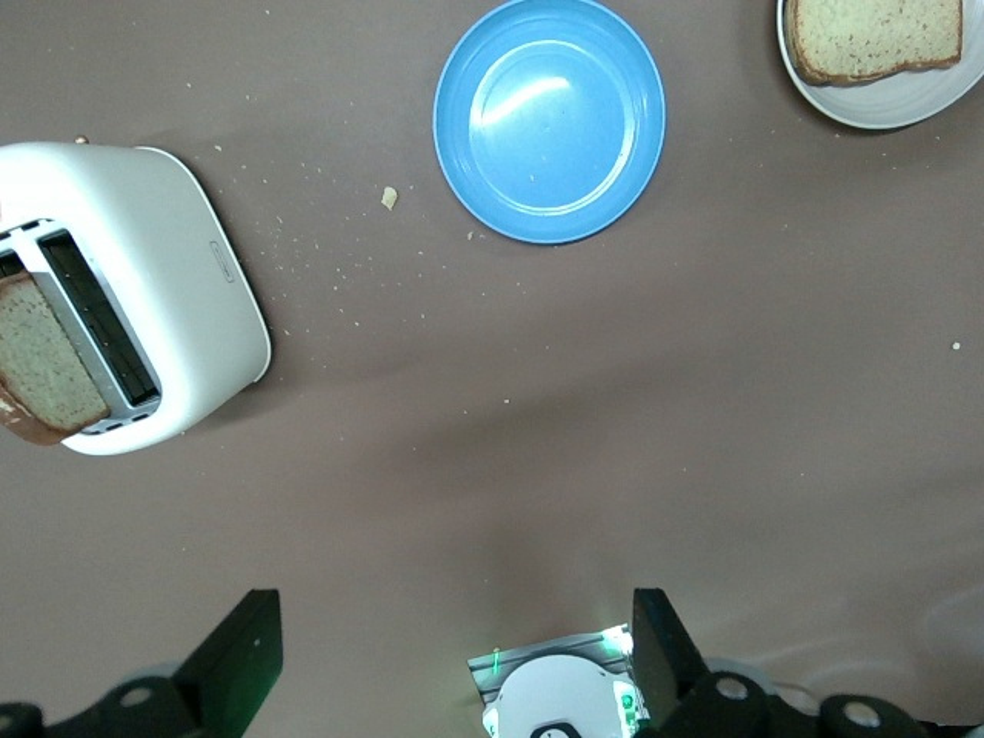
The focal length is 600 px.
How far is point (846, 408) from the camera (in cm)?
61.5
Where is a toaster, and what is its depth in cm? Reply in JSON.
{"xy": [114, 229], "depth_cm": 40.4}
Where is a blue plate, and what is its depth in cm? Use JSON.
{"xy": [548, 100], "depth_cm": 51.7}
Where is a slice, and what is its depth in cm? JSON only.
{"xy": [49, 395], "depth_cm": 39.0}
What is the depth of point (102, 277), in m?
0.408
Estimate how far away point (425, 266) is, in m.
0.569
